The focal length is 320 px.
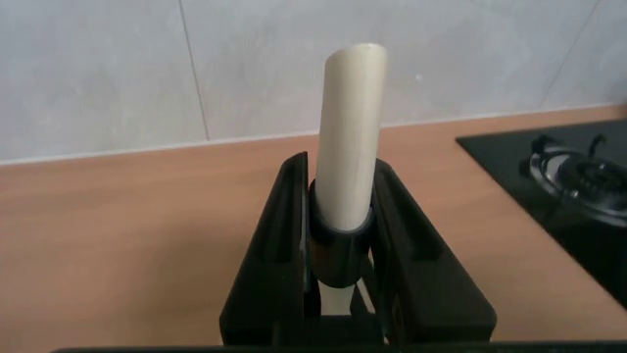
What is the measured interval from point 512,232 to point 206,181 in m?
0.478

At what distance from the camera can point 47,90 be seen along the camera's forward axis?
1.813 ft

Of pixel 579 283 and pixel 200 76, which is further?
pixel 200 76

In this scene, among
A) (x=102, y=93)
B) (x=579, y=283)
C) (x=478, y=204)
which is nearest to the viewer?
(x=579, y=283)

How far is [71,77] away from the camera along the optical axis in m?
0.549

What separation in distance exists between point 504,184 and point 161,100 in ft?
2.015

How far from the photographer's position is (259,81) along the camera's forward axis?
63.6 cm

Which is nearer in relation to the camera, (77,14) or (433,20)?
(77,14)

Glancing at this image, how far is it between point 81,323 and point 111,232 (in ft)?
0.441

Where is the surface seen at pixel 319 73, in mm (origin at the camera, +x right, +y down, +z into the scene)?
(17, -215, 645)

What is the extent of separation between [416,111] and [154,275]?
0.589 m

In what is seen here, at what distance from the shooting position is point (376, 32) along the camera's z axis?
2.001ft

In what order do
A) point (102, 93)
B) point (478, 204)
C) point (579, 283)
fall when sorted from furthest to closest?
point (102, 93) > point (478, 204) > point (579, 283)

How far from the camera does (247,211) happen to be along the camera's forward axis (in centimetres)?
51.3

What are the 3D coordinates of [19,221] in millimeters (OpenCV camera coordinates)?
(-421, 58, 464)

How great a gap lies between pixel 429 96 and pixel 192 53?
48.2cm

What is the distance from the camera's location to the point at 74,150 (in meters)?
0.632

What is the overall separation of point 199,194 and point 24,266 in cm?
23.5

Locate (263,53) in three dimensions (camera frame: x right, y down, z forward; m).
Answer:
(-0.090, -0.238, 0.602)

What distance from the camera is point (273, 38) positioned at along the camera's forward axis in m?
0.589

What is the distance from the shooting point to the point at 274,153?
64.3cm

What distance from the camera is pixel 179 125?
65.5cm
